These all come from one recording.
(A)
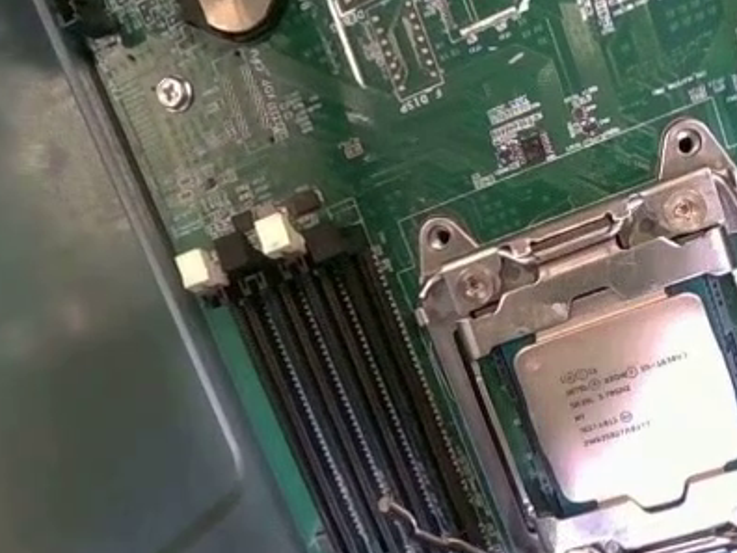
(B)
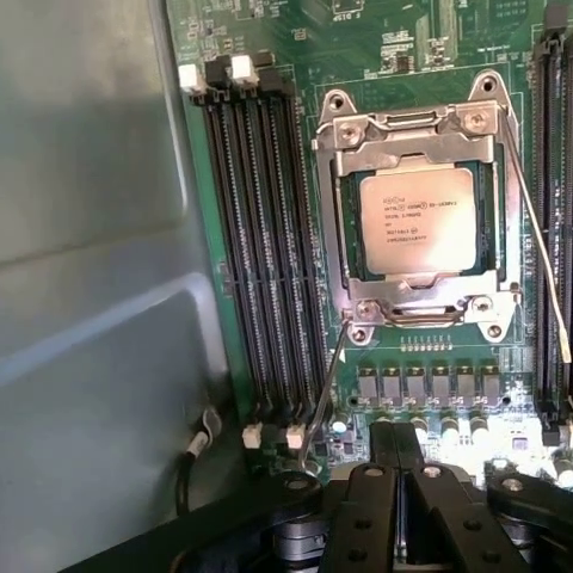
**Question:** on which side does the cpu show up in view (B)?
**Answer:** Right.

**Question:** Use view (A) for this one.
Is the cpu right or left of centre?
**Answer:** Right.

